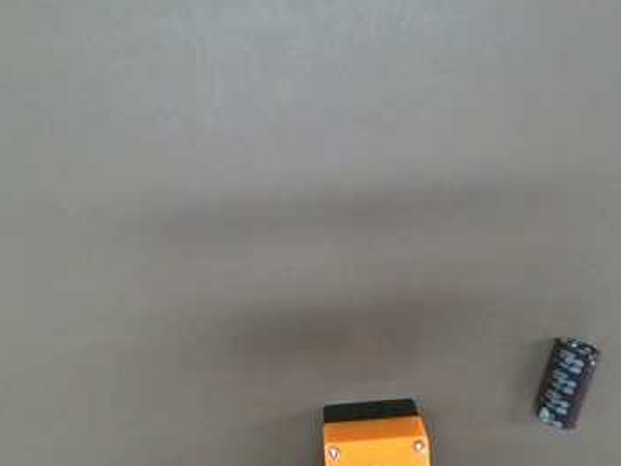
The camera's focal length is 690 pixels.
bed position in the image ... Not visible
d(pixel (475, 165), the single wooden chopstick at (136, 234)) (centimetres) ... No single wooden chopstick in view
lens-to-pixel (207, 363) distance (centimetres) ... 52
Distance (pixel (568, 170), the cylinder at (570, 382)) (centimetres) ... 15
